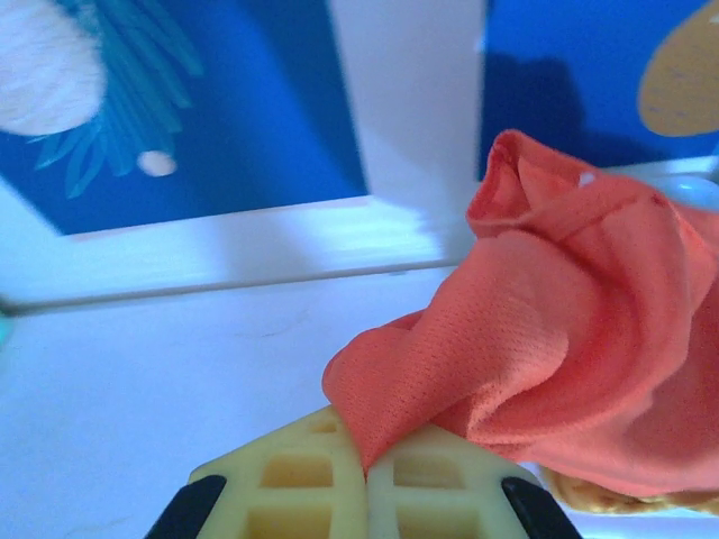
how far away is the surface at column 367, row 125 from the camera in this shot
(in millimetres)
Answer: 449
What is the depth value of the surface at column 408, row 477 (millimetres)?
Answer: 72
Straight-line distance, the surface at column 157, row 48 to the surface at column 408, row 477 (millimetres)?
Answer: 431
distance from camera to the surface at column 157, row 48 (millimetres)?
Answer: 386
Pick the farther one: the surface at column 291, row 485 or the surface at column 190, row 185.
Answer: surface at column 190, row 185
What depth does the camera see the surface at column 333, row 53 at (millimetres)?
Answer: 390
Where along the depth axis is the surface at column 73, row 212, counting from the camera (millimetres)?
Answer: 546
